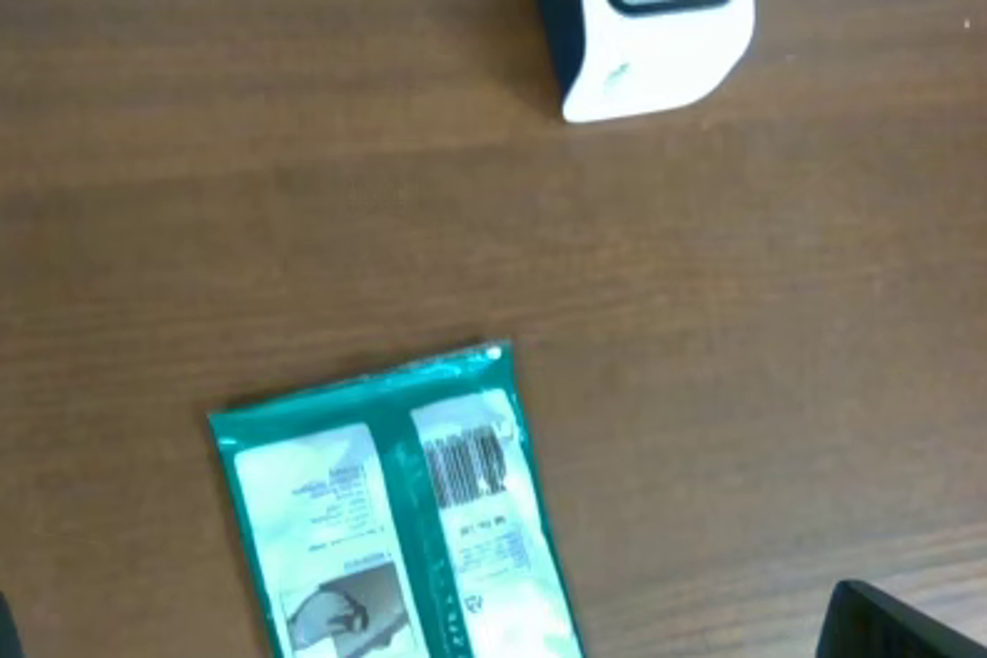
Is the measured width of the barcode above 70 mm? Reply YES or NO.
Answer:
NO
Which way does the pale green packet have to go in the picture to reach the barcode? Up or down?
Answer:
Up
